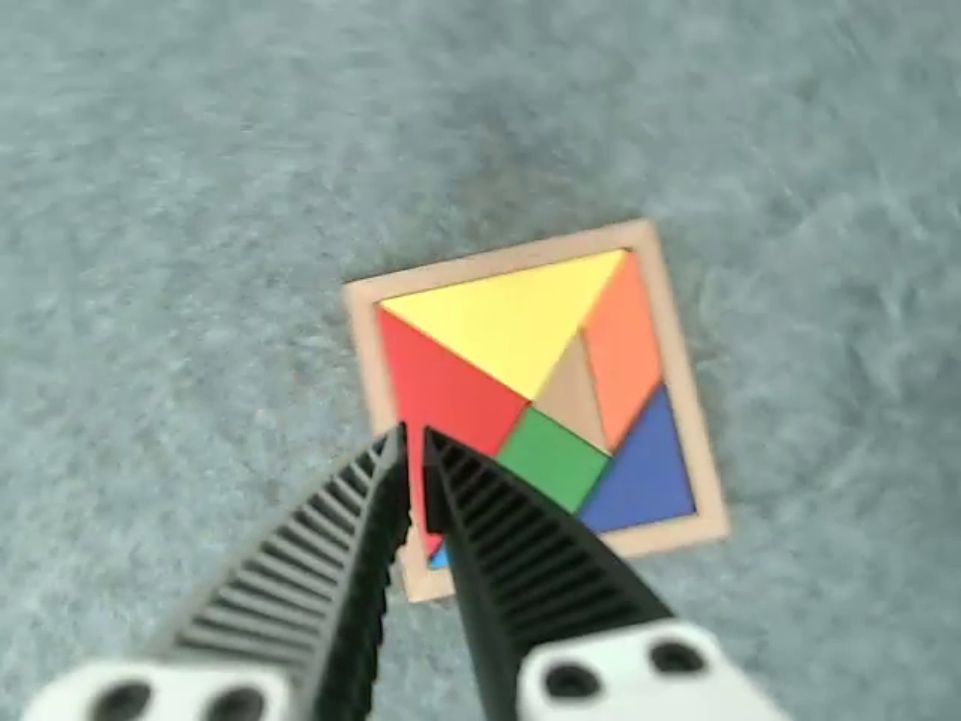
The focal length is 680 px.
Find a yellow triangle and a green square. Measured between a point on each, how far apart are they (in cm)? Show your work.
Yellow triangle: pixel (502, 317), depth ≈ 24.1 cm
Green square: pixel (551, 455), depth ≈ 24.3 cm
Offset in the image plane ≈ 5.2 cm
Depth offset = 24.3 - 24.1 = 0.2 cm
Distance = sqrt(offset in the image plane^2 + depth offset^2) = sqrt(5.2^2 + 0.2^2) = 5.2 cm
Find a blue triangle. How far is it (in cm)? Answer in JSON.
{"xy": [646, 475], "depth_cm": 24.5}
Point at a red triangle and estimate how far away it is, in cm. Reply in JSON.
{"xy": [436, 400], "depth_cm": 24.0}
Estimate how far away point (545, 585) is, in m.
0.088
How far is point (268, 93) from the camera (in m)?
0.252
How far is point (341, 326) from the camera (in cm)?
25.1
